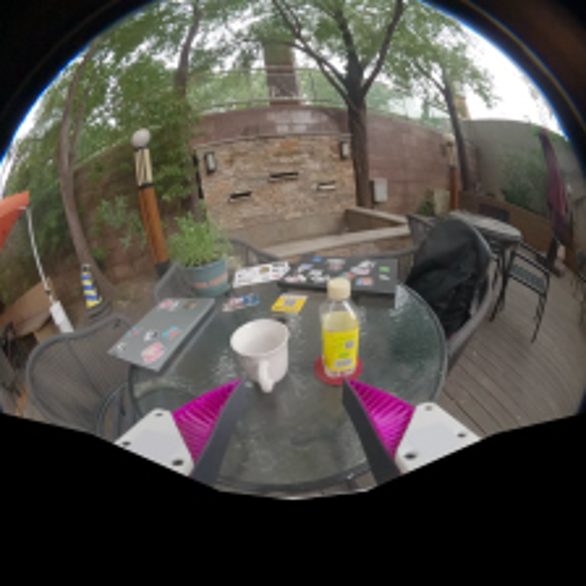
**If the arm on the image's left takes whichever of the two is further left, which does it take, the potted plant at pixel <200, 247> or the matt cream plastic cap at pixel <338, 289>? Return JSON.**
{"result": "the potted plant"}

**If this photo were rotated a quarter turn clockwise, would the potted plant at pixel <200, 247> end up below or above the matt cream plastic cap at pixel <338, 289>? Return JSON.**
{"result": "above"}

**After a quarter turn clockwise of the image, which of the potted plant at pixel <200, 247> or the white mug at pixel <260, 346> lies closer to the left edge? Return JSON.**
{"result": "the white mug"}

